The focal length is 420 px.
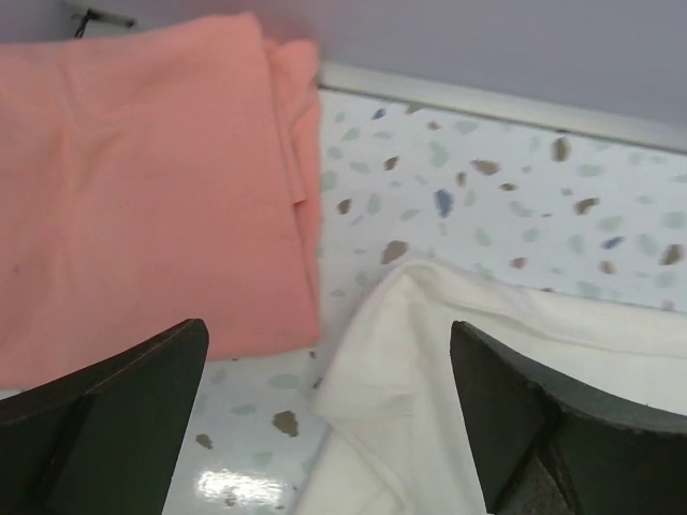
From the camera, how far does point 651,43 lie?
266mm

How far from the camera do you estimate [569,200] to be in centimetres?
31.4

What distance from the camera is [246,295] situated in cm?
26.7

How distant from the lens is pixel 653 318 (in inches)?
11.86

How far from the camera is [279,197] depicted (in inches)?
11.13

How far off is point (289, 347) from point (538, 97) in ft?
0.90

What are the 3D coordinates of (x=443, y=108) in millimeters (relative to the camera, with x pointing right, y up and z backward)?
(73, 119, -327)

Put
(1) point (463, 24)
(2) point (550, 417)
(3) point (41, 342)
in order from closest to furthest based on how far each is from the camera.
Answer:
(2) point (550, 417), (3) point (41, 342), (1) point (463, 24)

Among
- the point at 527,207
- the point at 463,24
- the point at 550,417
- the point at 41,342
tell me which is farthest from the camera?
the point at 527,207

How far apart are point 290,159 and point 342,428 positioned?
0.617 ft

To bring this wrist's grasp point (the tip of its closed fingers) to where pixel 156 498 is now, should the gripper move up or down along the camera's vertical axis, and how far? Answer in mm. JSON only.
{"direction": "down", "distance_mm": 38}

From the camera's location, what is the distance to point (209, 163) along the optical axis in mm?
279

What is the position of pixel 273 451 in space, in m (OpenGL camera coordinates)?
(-0.052, -0.127, -0.277)

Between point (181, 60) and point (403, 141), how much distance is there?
16.5cm

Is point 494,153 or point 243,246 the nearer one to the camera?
point 243,246

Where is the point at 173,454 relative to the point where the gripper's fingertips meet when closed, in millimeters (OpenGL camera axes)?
(-43, -31, 29)

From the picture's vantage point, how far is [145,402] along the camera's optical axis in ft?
0.34

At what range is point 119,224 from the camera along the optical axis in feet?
0.89

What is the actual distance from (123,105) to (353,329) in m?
0.22

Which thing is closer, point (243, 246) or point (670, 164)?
point (243, 246)

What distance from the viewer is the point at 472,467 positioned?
11.03 inches

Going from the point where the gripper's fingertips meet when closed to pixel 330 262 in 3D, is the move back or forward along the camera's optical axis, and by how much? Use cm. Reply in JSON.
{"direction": "forward", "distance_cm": 15.2}

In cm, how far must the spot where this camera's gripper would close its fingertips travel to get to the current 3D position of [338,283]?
15.0

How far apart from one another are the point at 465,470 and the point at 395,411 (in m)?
0.06

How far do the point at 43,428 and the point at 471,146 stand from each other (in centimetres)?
31.1

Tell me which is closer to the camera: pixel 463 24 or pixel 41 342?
pixel 41 342

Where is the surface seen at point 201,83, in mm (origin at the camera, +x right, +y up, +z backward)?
(-101, 121, -282)
